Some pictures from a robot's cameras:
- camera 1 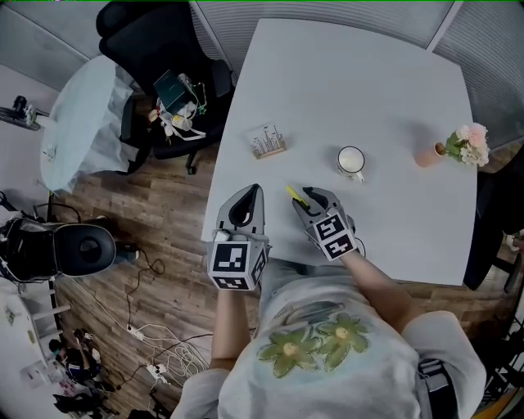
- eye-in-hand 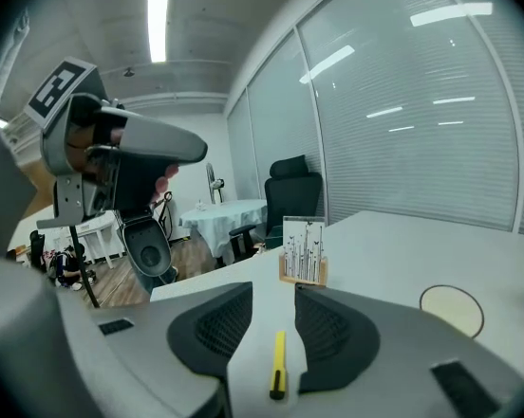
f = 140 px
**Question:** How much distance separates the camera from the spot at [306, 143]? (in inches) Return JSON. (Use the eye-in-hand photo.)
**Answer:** {"estimate_in": 42.1}

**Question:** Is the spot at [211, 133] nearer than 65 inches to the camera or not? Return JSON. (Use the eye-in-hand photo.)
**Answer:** {"estimate": false}

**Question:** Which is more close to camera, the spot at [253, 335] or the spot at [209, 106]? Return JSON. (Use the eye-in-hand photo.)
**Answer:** {"estimate": "spot at [253, 335]"}

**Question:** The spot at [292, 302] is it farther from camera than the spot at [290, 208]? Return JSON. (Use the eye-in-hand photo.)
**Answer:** {"estimate": false}

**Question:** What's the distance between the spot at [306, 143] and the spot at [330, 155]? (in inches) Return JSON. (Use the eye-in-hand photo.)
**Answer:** {"estimate_in": 10.5}

